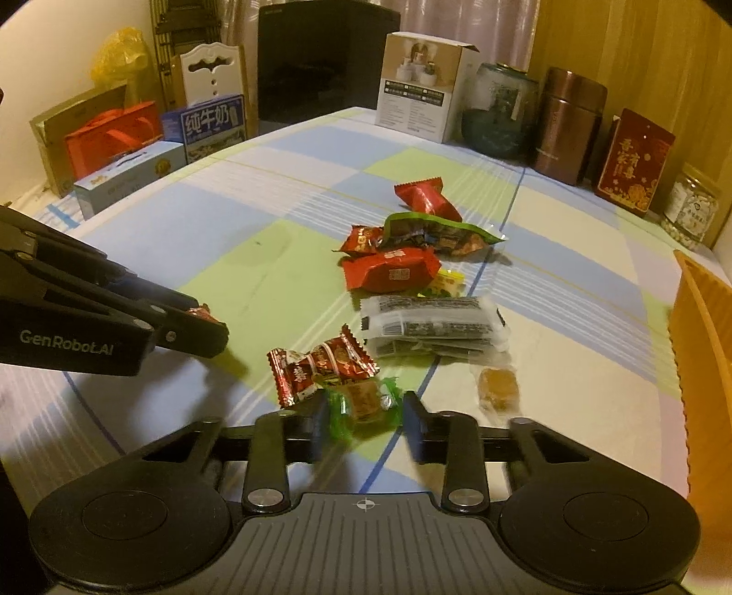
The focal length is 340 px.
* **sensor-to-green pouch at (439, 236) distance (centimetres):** 26
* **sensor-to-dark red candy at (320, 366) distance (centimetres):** 17
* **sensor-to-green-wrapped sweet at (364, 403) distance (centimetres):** 16
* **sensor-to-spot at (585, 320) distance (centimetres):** 23
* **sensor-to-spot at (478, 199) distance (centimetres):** 37
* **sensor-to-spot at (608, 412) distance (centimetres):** 17
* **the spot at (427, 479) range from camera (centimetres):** 15
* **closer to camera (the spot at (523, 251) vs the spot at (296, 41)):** spot at (523, 251)
